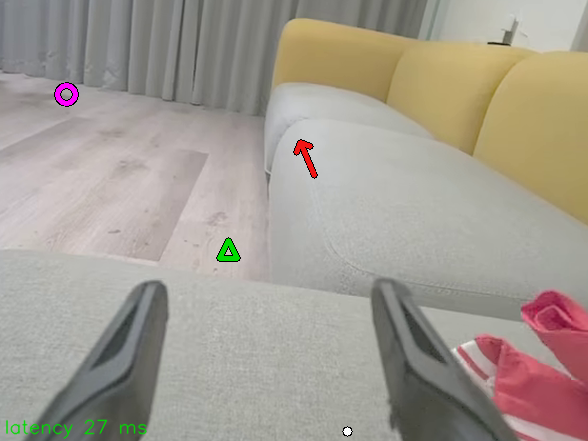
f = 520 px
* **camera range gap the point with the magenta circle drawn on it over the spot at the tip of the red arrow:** 1.73 metres
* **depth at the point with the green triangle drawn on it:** 1.40 metres
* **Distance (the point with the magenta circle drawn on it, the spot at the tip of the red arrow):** 2.28 metres
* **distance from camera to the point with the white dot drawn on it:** 0.27 metres
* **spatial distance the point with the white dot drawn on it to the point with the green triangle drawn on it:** 1.15 metres
